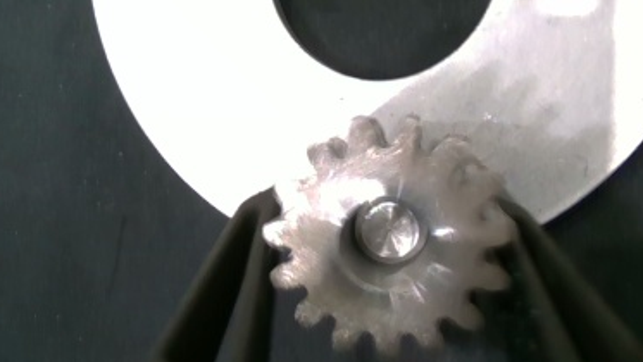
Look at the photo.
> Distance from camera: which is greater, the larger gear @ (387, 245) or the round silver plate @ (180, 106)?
round silver plate
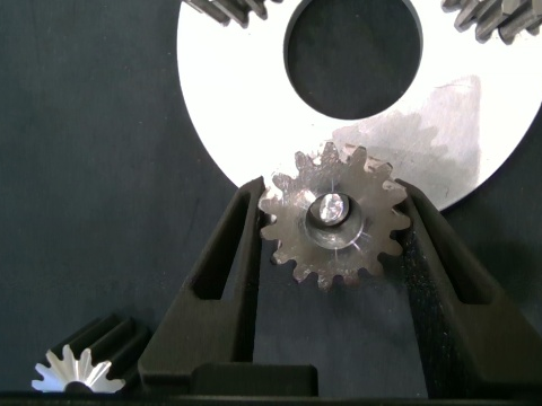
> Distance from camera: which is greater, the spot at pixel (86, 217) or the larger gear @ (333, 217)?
spot at pixel (86, 217)
